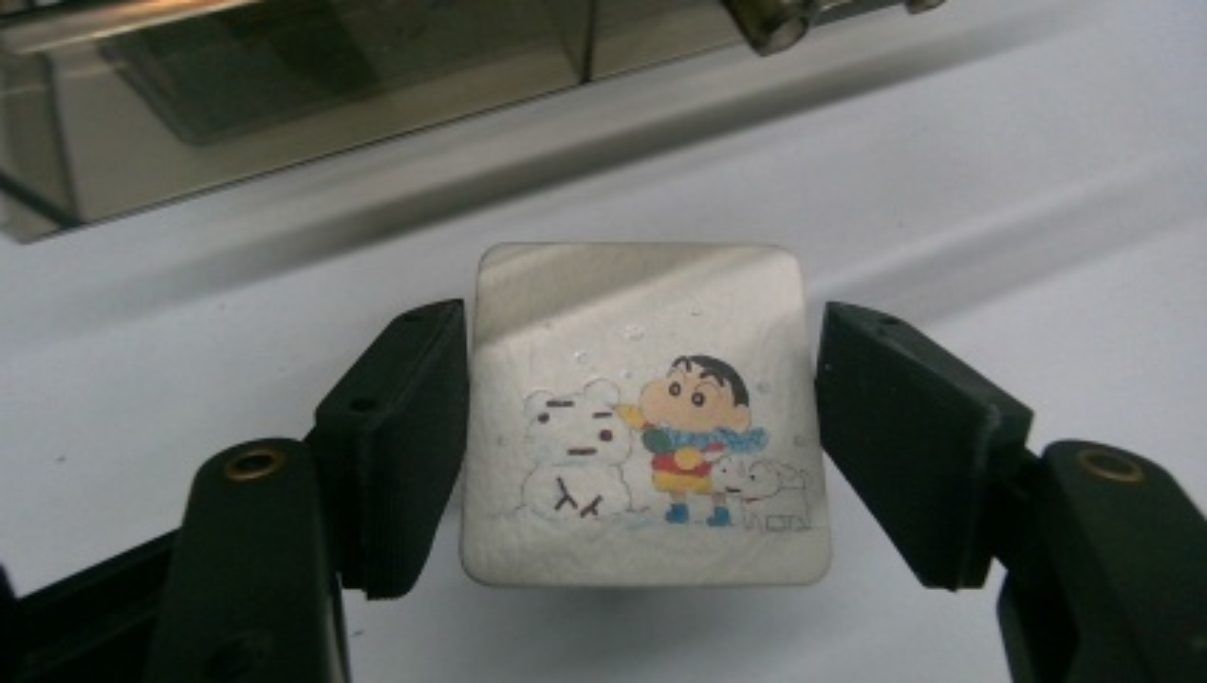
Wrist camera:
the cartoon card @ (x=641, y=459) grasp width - 54 mm
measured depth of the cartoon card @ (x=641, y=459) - 93 mm
